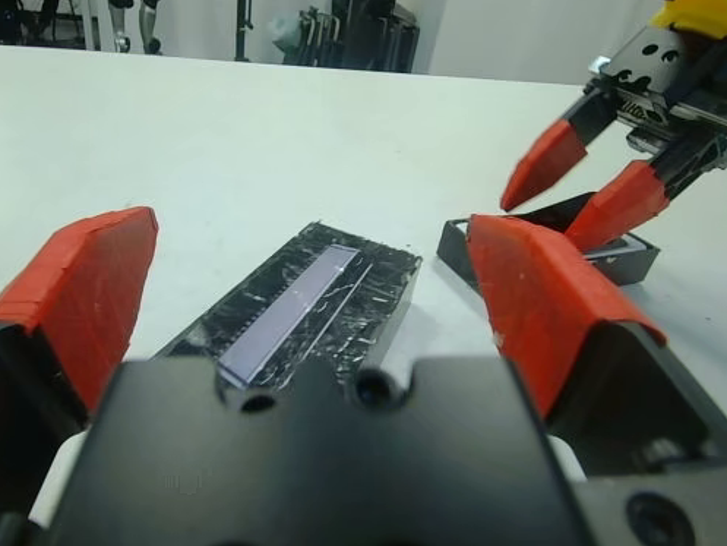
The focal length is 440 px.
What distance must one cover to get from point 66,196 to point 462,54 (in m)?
2.708

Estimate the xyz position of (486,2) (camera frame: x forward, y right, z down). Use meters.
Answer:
(2.425, 0.661, -1.464)

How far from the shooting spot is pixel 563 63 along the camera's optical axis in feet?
8.923

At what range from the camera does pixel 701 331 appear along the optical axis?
236 millimetres

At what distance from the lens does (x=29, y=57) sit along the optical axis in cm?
43.7

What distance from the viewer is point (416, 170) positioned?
0.351 meters

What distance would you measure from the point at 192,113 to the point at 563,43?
2.887m

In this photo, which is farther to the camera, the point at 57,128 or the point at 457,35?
the point at 457,35

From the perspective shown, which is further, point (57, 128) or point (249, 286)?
point (57, 128)

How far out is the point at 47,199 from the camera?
219mm

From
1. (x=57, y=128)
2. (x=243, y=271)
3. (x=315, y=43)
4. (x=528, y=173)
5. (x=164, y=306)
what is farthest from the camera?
(x=315, y=43)

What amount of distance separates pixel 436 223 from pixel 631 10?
314.5 cm

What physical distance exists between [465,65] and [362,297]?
9.061ft

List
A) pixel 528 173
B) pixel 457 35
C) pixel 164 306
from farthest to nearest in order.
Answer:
pixel 457 35 > pixel 528 173 > pixel 164 306

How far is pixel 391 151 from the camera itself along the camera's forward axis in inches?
14.84

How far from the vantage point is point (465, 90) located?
26.73 inches

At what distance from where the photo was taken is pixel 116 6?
1.858 meters

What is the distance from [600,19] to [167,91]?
9.767 feet

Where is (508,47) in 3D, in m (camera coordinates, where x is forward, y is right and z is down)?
(2.583, 0.821, -1.287)

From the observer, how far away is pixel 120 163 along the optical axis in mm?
268

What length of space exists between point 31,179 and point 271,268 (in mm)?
177

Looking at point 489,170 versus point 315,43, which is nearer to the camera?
point 489,170

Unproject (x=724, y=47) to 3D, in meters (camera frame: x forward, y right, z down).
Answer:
(0.200, 0.155, -0.097)
